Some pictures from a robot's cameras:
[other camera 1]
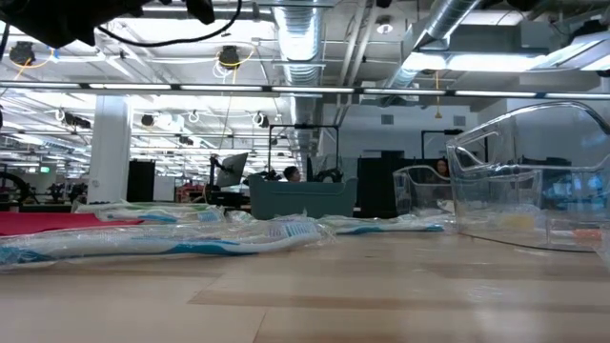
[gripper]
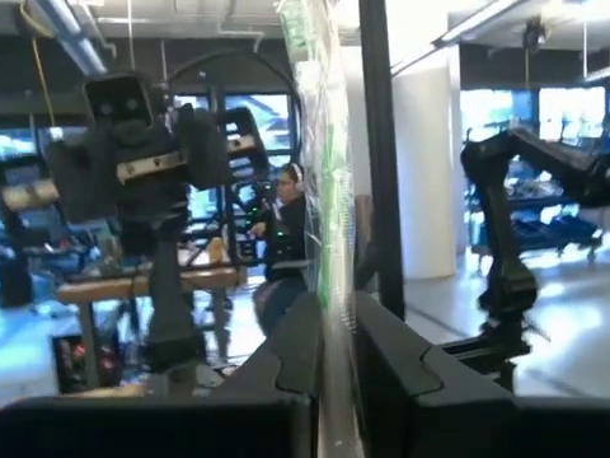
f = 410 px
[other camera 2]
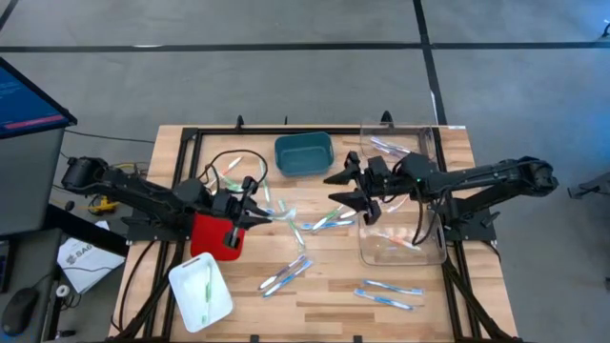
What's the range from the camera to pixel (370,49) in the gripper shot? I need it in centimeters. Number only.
65.0
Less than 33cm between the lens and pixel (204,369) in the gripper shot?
no
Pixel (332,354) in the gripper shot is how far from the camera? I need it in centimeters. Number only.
9.2
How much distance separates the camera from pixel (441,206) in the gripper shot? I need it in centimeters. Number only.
429.0
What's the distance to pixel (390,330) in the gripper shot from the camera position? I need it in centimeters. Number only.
8.2
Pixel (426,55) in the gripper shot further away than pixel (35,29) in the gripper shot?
yes
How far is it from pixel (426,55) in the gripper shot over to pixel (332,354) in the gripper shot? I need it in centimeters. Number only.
451.6
